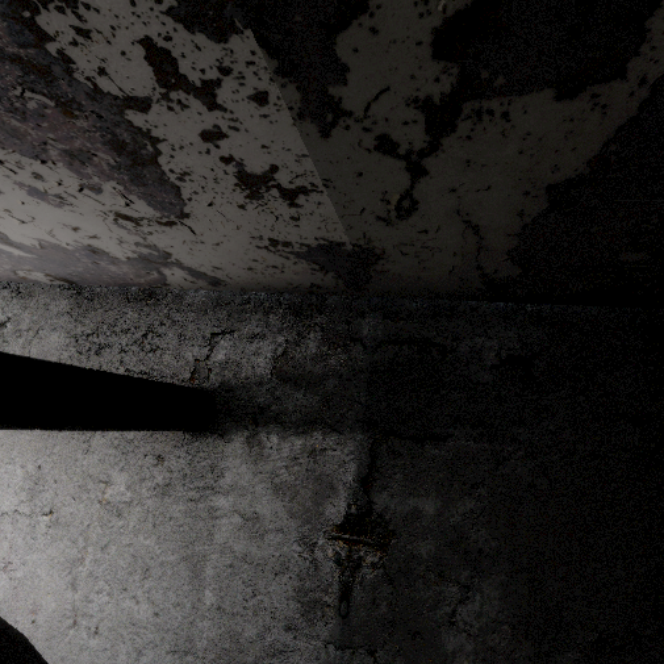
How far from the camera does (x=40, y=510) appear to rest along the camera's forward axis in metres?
6.12

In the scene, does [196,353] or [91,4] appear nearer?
[91,4]

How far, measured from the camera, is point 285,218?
3.75 m

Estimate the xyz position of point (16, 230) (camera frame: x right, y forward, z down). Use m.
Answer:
(-3.49, 4.87, -1.11)

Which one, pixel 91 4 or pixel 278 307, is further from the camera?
pixel 278 307

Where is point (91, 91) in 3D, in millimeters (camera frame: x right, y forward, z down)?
(-1365, 2521, -1366)

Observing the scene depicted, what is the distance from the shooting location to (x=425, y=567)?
15.4ft

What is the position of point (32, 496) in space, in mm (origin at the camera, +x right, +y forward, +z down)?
(-4359, 6206, 2410)

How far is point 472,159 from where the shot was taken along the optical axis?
8.67 ft

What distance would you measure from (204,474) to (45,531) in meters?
2.57

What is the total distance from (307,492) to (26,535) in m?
4.24

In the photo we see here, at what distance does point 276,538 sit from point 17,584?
3.92 metres

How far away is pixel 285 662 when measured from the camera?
15.8 feet

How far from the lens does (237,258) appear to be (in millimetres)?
4850

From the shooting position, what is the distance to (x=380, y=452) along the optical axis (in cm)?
513

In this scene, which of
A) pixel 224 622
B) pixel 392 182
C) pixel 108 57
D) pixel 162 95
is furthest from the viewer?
pixel 224 622

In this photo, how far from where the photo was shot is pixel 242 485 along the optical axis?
5.46 meters

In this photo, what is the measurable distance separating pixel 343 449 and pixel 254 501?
1.36 m

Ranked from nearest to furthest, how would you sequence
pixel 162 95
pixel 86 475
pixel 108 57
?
pixel 108 57
pixel 162 95
pixel 86 475

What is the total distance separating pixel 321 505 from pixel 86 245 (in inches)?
164

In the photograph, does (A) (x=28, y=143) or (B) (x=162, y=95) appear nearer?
(B) (x=162, y=95)

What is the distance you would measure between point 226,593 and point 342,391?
9.57ft

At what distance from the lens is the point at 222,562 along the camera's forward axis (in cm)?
529
